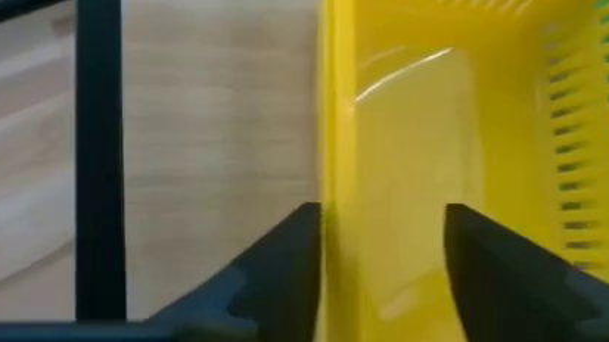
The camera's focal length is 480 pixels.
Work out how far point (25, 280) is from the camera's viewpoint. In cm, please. 27.6 cm.
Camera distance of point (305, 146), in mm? 168 mm.
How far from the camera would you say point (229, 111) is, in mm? 164 mm.
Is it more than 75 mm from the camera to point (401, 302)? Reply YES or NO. YES.
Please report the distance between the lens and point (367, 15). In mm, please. 171 mm.
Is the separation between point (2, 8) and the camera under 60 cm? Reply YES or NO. YES.
